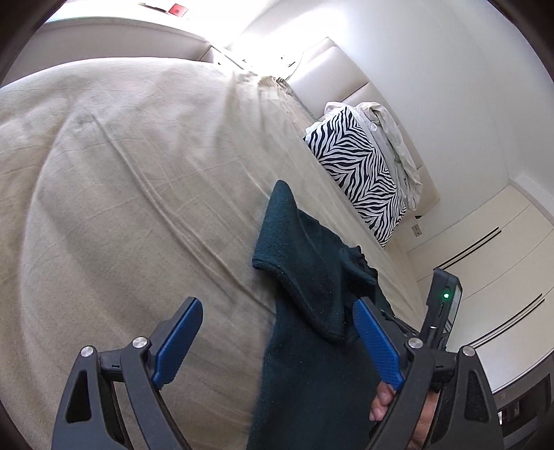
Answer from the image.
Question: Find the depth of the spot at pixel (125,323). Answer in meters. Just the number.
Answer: 0.09

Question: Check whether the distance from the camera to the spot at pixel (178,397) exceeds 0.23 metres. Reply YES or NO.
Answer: NO

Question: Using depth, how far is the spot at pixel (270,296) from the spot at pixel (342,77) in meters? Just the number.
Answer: 1.74

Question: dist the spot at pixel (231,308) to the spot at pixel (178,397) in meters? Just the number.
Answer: 0.09

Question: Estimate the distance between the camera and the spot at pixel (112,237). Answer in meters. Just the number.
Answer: 0.11

